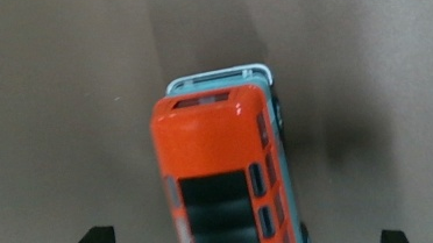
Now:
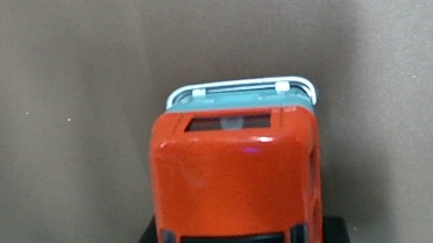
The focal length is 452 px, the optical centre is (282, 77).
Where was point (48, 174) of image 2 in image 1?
[103, 138]
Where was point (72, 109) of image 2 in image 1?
[120, 90]
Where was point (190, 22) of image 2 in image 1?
[204, 26]
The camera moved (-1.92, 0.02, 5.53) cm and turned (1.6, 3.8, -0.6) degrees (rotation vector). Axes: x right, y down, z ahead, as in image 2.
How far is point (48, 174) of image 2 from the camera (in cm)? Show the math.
In image 1: (103, 138)
Lens distortion: small
With the camera's turn undone = (103, 138) rotated by (-1.6, -3.8, 0.6) degrees = (66, 151)
Disparity in y = 151 − 174 = -23 px
Pixels from centre = 151 − 77 = 74 px
Depth = (focal length × move down − pixels from centre × move ahead) ÷ disparity = (452 × 0.02 − 74 × 5.53) ÷ (-23) = (9.04 − 409.22) ÷ (-23) = -400.18 ÷ (-23) = 17.4 cm
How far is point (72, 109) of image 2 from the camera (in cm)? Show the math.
In image 1: (120, 90)
Lens distortion: small
With the camera's turn undone = (120, 90) rotated by (-1.6, -3.8, 0.6) degrees = (85, 101)
Disparity in x = 85 − 72 = 13 px
Pixels from centre = 85 − 282 = -197 px
Depth = (focal length × move right − pixels from centre × move ahead) ÷ disparity = (452 × (-1.92) − (-197) × 5.53) ÷ 13 = (-867.84 − (-1089.41)) ÷ 13 = 221.57 ÷ 13 = 17.0 cm
